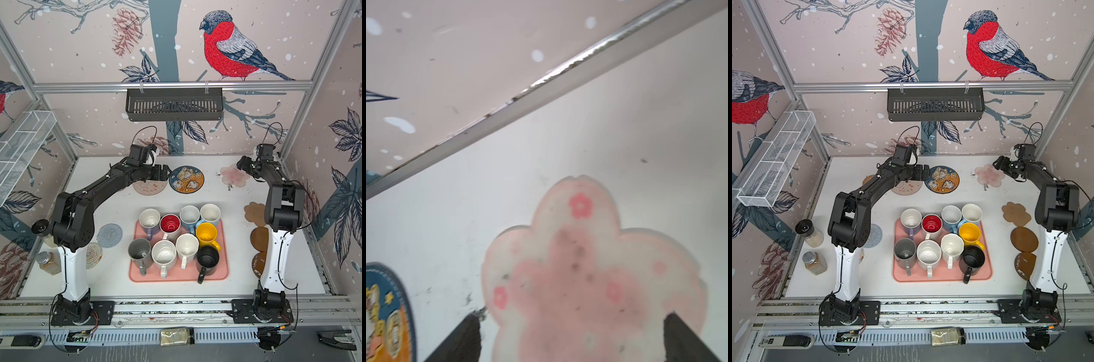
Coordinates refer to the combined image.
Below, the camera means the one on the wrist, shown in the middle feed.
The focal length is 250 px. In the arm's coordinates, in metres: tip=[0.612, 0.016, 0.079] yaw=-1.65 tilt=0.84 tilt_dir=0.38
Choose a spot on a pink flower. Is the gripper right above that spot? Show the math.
Pink flower: at (571, 316)
Spot straight below the gripper: (616, 303)
Offset right in the image ≈ -0.030 m
Offset up in the image ≈ -0.010 m
Image right, in the arm's axes = (cos(yaw), sin(yaw)) = (cos(-1.65), sin(-1.65)) = (-0.079, -0.997)
Image up, in the arm's axes = (-sin(yaw), cos(yaw)) = (0.997, -0.079)
Move = offset right · image right + offset up · image up = -0.030 · (-0.079, -0.997) + (-0.010) · (0.997, -0.079) = (-0.008, 0.031) m
Goal = tip + move = (0.612, 0.016) + (-0.008, 0.031) = (0.604, 0.047) m
Length of the move = √((-0.008)² + 0.031²) = 0.032 m
Lined up (within 0.02 m)? 0.032 ≥ 0.02, so no
